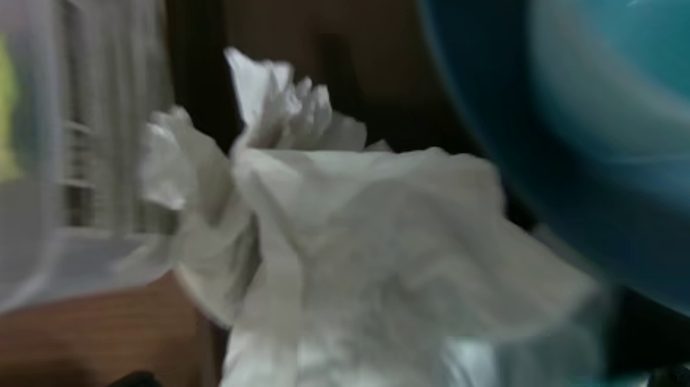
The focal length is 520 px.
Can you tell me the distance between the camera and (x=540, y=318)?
11.6 cm

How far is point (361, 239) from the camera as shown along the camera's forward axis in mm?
124

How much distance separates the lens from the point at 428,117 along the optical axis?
0.555 ft

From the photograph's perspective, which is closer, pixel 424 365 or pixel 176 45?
pixel 424 365

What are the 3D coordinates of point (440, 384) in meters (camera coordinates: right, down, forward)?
(0.023, 0.047, 0.122)

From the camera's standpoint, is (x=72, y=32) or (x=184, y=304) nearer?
(x=72, y=32)

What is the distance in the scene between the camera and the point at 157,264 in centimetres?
17.0

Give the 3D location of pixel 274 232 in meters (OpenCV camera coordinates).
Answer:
(-0.016, 0.009, 0.123)

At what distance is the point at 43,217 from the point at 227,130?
0.078m

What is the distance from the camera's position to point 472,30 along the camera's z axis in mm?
138

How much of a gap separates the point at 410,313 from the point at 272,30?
0.112 m

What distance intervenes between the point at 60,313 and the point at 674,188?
8.11 inches

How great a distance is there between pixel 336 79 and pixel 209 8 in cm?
5.3

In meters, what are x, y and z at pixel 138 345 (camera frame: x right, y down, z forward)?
(-0.069, 0.052, 0.179)

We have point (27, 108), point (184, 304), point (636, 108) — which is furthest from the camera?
point (184, 304)

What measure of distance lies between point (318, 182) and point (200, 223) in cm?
3.1

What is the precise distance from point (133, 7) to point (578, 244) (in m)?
0.146

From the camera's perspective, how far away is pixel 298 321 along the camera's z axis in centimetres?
12.3

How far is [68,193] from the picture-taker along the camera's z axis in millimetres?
121

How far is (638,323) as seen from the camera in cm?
14.8

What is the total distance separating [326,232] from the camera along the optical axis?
125mm

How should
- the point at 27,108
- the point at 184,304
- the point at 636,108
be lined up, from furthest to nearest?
1. the point at 184,304
2. the point at 636,108
3. the point at 27,108

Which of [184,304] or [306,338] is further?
[184,304]
